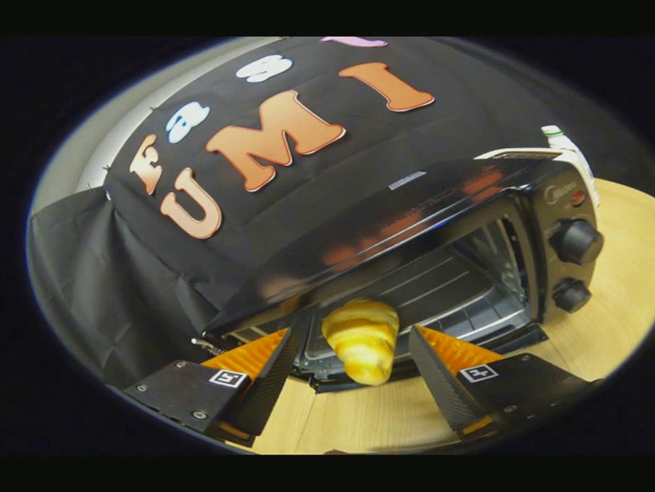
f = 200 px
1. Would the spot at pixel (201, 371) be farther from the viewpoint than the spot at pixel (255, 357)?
Nope
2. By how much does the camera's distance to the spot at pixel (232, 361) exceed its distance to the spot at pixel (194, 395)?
Roughly 4.5 centimetres
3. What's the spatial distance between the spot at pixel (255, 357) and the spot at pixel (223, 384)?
Roughly 4.1 centimetres
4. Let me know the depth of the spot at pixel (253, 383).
Roughly 6.9 centimetres
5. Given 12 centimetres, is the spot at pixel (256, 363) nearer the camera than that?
Yep
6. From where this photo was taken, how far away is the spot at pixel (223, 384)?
Roughly 5.5 centimetres
